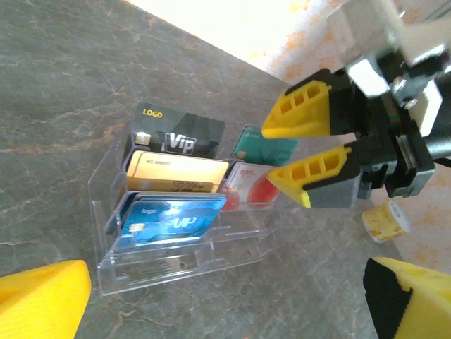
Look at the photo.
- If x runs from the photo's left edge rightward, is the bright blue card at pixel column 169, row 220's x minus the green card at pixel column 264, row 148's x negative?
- yes
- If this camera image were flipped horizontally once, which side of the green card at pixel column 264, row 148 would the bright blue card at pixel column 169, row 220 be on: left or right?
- right
